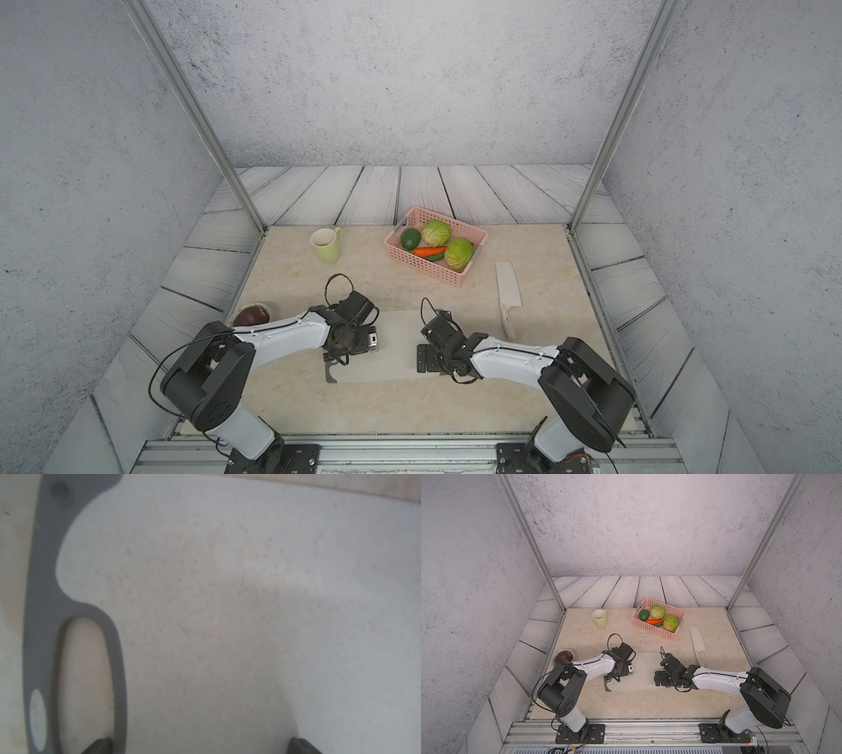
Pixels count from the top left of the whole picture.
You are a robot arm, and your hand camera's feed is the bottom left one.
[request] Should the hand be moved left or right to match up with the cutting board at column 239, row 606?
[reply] Right
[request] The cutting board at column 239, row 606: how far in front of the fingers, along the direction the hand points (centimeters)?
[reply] 1.6 centimeters
